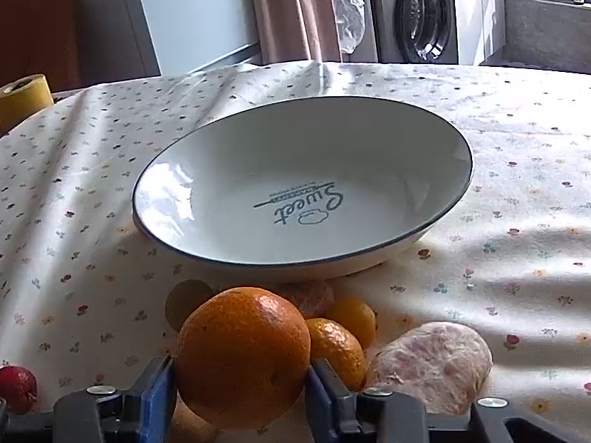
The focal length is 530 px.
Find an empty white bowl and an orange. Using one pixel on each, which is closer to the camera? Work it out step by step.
Empty white bowl: at (442, 141), depth ~ 32.1 cm
Orange: at (243, 357), depth ~ 12.6 cm
Compare the depths: 12.6 < 32.1
Closer to the camera: orange
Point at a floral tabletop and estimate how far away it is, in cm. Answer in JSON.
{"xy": [584, 268], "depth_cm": 24.1}
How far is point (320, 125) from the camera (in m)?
0.392
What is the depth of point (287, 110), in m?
0.401
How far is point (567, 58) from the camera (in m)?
2.258
